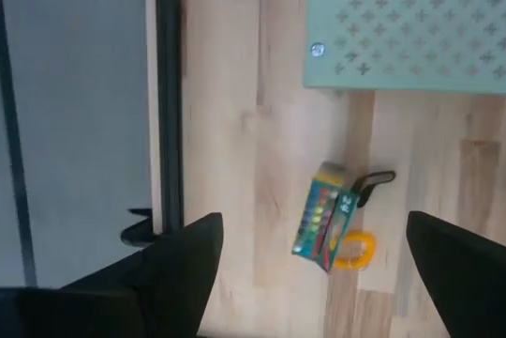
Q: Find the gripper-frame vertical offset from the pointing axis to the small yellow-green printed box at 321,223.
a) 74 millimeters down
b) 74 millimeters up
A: a
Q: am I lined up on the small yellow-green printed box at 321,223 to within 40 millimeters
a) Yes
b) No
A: b
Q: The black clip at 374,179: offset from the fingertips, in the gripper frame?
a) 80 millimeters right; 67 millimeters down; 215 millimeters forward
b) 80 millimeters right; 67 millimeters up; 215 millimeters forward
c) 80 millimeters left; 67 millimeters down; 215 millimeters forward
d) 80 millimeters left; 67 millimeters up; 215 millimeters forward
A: a
